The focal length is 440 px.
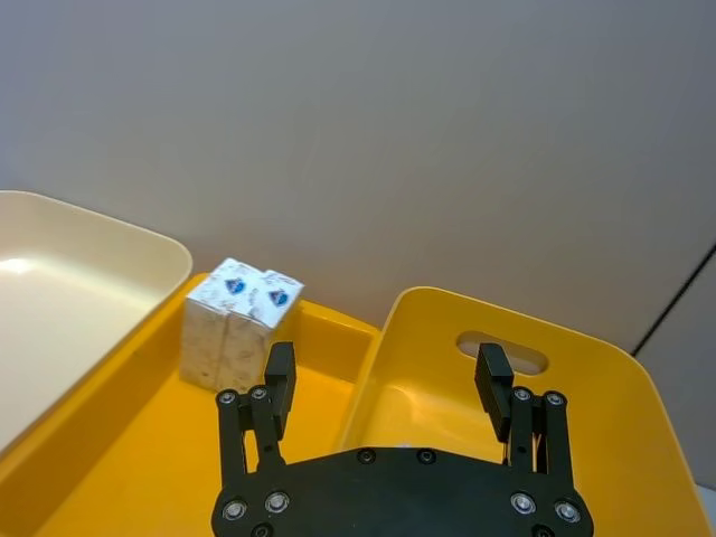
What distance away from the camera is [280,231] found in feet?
1.27

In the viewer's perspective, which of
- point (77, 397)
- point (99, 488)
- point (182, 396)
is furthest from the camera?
point (182, 396)

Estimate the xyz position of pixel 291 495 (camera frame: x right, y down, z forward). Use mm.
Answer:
(-17, 58, 111)

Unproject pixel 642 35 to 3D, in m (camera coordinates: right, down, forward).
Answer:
(0.159, -0.131, 0.245)

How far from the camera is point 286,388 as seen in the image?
0.15m

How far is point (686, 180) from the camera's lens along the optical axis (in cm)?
27.7

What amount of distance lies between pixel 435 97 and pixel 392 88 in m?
0.03

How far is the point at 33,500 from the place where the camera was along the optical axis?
0.26 metres

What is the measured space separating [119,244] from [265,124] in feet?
0.70

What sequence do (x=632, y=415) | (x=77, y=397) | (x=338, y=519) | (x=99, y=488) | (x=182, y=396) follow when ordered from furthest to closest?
1. (x=182, y=396)
2. (x=632, y=415)
3. (x=99, y=488)
4. (x=77, y=397)
5. (x=338, y=519)

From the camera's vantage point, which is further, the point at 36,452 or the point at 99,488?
the point at 99,488

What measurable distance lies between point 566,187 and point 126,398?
0.35 meters

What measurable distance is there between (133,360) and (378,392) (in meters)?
0.21

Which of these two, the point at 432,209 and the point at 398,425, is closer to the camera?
the point at 432,209

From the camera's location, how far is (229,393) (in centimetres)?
14.6

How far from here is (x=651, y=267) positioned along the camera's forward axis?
0.31 m

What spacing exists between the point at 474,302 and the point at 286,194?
0.592 ft

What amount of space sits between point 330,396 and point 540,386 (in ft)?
0.62

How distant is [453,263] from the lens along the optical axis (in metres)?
0.36

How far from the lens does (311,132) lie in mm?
331

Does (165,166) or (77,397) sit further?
(165,166)

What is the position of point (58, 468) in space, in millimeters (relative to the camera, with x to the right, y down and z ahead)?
(-190, 126, 274)

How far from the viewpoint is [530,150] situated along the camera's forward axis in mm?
294
